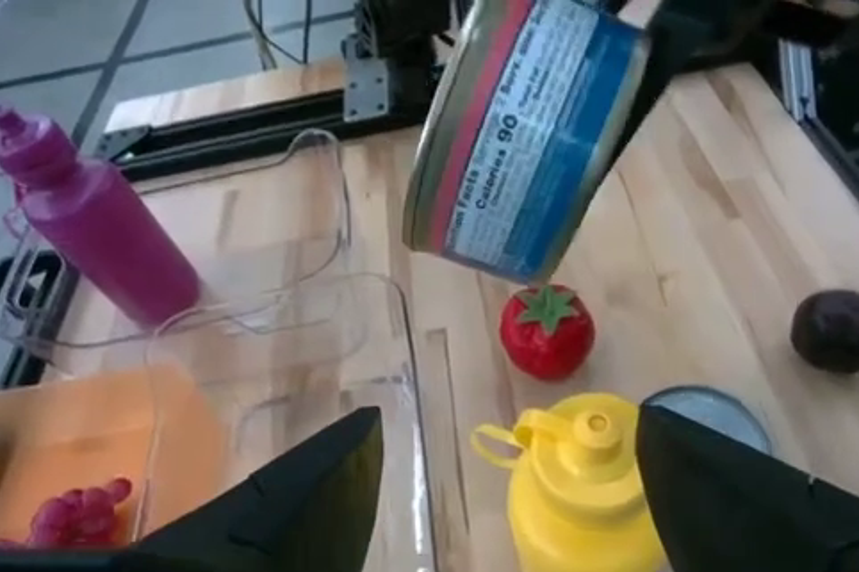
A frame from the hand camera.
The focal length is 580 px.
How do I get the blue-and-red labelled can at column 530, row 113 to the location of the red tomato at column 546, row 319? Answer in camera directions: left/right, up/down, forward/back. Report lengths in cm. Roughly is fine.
right 4, down 5, forward 25
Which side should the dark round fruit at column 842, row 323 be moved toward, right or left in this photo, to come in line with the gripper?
left
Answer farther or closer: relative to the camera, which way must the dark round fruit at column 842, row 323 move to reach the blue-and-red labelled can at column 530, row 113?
closer
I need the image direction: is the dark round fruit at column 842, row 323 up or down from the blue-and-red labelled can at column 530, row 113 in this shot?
down
